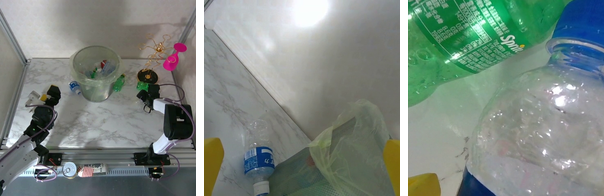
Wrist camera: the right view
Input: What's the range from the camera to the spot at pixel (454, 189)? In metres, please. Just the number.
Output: 0.127
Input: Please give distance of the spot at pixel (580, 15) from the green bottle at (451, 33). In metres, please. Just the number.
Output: 0.049
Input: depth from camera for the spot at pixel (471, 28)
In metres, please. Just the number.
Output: 0.074
